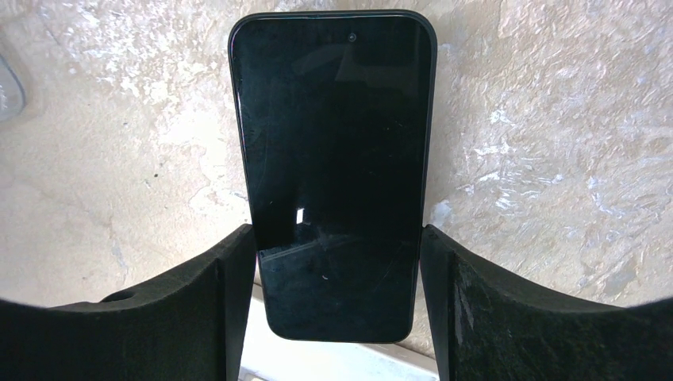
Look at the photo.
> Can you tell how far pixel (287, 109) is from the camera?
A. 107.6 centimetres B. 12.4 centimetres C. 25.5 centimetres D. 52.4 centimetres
B
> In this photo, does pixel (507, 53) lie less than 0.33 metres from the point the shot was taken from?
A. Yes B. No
A
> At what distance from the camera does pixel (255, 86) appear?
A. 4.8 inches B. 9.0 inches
A
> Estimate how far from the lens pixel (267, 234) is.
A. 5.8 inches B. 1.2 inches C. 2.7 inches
A
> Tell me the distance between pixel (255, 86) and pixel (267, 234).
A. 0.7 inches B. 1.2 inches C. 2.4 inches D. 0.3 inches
C
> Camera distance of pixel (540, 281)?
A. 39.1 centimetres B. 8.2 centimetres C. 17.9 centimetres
C
